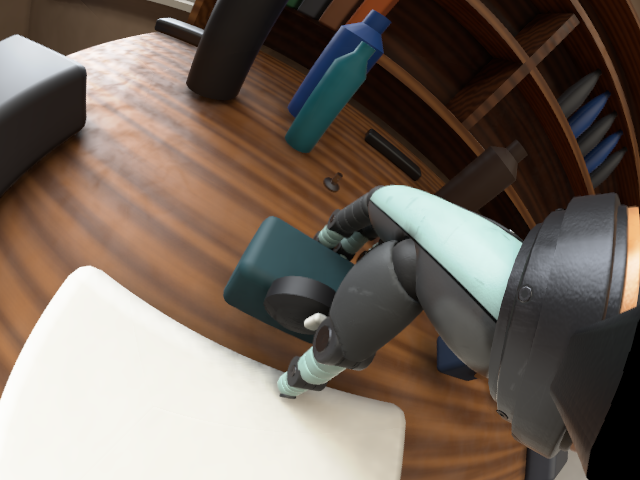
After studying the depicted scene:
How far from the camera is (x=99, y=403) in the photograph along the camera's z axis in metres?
0.066

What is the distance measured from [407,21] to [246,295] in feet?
2.895

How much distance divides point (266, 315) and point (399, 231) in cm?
11.3

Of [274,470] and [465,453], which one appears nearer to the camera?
[274,470]

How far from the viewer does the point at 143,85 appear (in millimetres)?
270

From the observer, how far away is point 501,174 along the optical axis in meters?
0.414

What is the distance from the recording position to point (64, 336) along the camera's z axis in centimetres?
7.0

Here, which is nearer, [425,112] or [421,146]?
[425,112]

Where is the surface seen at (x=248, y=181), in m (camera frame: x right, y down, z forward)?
(-0.088, -0.072, 0.288)

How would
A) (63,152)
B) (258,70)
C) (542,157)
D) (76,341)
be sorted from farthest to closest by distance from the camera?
(542,157)
(258,70)
(63,152)
(76,341)

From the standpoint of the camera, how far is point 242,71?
31.1cm

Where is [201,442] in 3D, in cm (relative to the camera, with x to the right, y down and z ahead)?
(-6.0, 10.3, 8.5)

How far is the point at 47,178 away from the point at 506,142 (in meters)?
1.193

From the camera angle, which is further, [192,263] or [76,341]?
[192,263]

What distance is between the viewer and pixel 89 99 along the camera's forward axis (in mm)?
199

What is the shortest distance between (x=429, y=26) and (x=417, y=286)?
886mm

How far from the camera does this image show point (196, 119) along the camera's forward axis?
11.61 inches

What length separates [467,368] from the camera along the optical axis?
0.725 ft

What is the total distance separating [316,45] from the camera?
0.653 m

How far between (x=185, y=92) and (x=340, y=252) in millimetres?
369

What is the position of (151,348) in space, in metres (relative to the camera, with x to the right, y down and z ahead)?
(-0.089, 0.057, 0.100)

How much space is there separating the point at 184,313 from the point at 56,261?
12.8 centimetres

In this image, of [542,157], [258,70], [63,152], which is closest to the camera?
[63,152]
